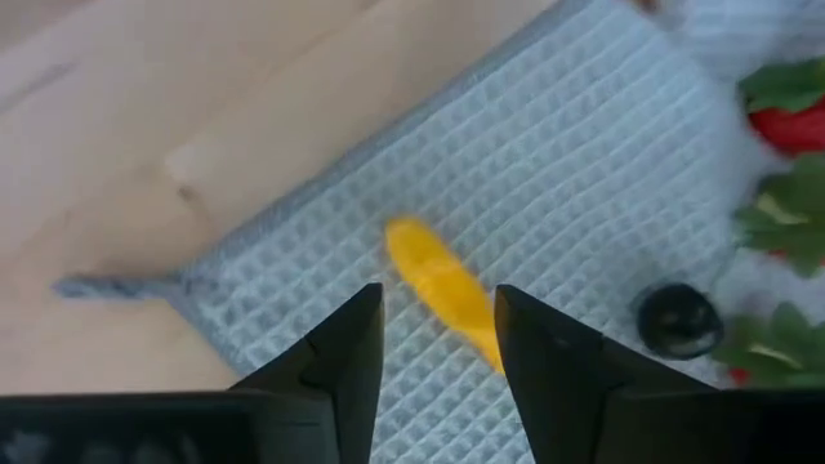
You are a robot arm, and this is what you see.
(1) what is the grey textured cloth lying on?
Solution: a light wooden surface
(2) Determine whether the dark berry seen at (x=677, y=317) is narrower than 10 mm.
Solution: no
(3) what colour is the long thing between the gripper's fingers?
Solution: it's yellow.
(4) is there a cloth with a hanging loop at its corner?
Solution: yes, the cloth has a little loop at one corner.
